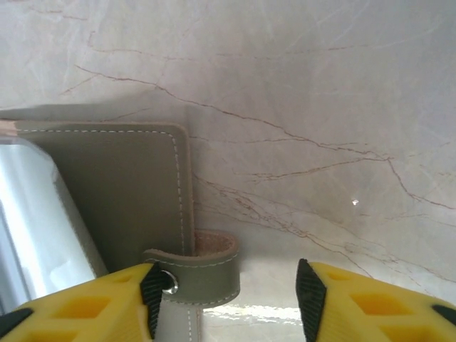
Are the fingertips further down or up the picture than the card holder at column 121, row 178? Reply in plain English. In the picture, the fingertips appear further down.
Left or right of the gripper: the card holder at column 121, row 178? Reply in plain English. The card holder at column 121, row 178 is positioned to the gripper's left.
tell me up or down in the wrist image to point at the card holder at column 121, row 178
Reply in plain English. To face the card holder at column 121, row 178 head-on, the arm should shift in its camera frame up.
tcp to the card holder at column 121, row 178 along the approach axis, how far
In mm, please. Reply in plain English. The fingertips would draw even with the card holder at column 121, row 178 after a forward move of 16 mm.
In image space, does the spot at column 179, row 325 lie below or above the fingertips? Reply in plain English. In the frame, the spot at column 179, row 325 is below the fingertips.
